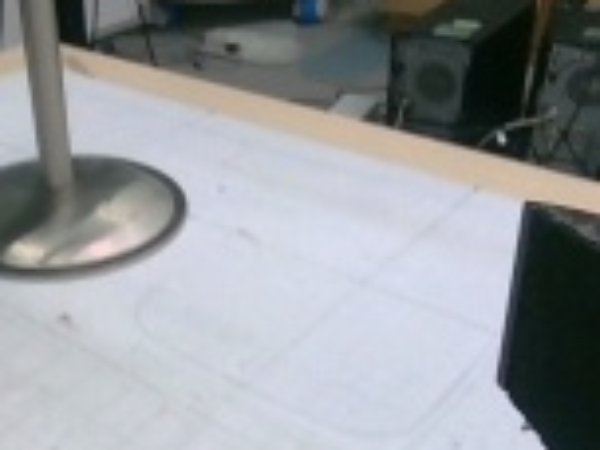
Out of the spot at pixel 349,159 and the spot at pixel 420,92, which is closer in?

spot at pixel 349,159

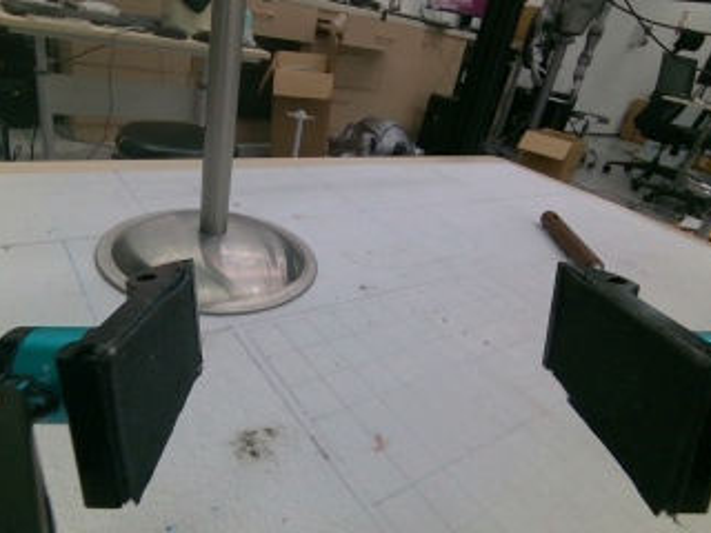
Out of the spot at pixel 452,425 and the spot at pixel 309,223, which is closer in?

spot at pixel 452,425

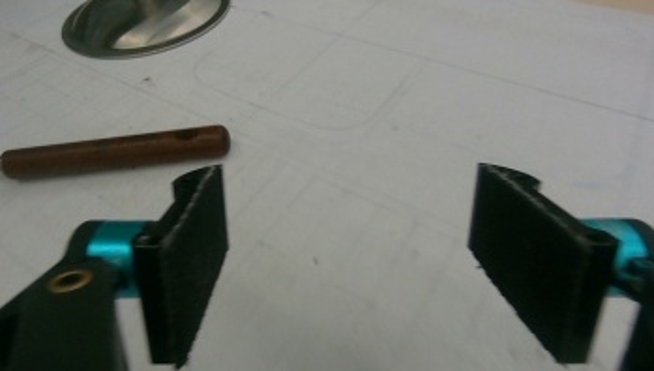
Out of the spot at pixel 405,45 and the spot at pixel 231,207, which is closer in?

spot at pixel 231,207

